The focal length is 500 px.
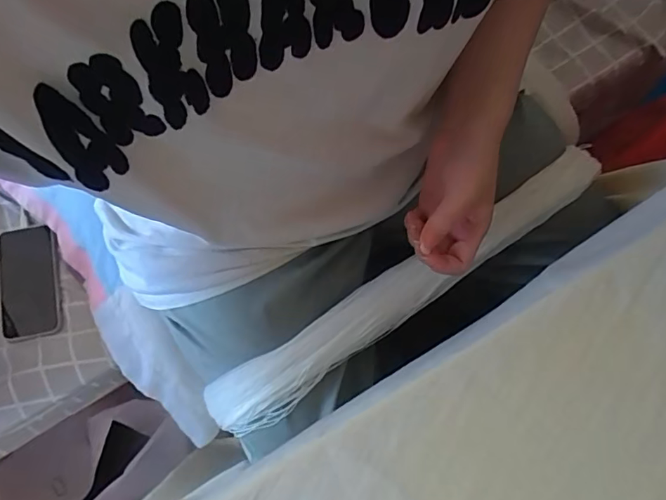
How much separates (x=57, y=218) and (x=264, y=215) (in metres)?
0.360

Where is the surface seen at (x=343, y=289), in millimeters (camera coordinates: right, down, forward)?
(12, 42, 537)

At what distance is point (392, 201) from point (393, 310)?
0.360 ft

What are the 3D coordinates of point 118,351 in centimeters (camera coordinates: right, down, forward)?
(-26.2, 12.4, 61.2)

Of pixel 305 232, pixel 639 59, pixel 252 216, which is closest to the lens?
pixel 252 216

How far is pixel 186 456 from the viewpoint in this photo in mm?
795

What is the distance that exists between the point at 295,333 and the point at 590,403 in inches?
11.11

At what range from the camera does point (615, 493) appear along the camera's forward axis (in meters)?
0.286

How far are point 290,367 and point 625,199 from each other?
0.412m

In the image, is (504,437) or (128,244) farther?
(128,244)

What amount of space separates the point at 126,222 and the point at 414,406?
0.385m

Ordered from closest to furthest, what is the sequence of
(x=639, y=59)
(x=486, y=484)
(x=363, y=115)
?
(x=486, y=484), (x=363, y=115), (x=639, y=59)

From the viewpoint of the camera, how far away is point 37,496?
2.573 ft

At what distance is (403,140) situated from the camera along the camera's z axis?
44.7 centimetres

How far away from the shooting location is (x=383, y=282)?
1.723ft

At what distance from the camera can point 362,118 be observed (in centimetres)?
39.3

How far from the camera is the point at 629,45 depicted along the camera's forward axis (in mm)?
715

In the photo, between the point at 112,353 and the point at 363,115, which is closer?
the point at 363,115

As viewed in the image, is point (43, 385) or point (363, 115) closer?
point (363, 115)

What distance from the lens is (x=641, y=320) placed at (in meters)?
0.306

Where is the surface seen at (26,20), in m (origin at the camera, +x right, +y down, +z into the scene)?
(-0.127, -0.096, 0.209)

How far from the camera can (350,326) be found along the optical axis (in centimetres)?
50.8

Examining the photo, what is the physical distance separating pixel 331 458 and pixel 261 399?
0.217 metres
